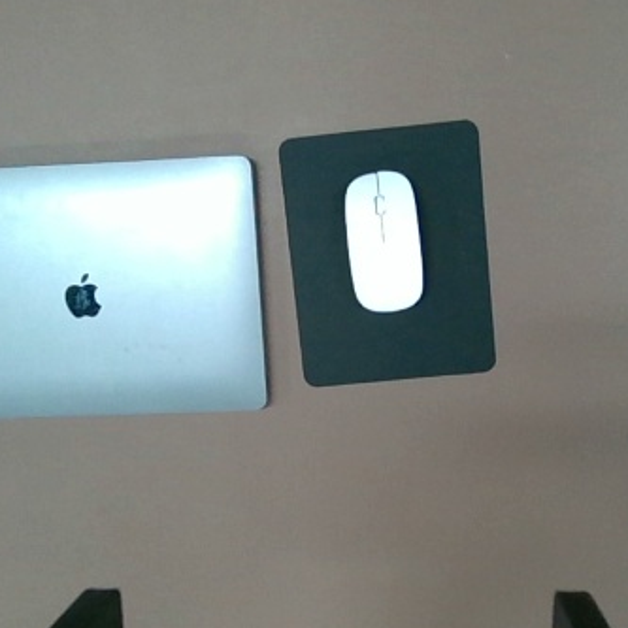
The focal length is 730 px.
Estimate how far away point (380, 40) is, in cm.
58.6
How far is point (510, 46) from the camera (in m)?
0.58
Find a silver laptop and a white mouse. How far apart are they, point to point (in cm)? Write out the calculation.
Silver laptop: pixel (78, 289), depth ≈ 61.6 cm
White mouse: pixel (380, 202), depth ≈ 59.0 cm
Gap in the image plane ≈ 26.4 cm
Depth gap = 61.6 - 59.0 = 2.6 cm
Total distance = √(gap in the image plane² + depth gap²) = √(26.4² + 2.6²) = 26.5 cm
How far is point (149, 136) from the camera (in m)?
0.60
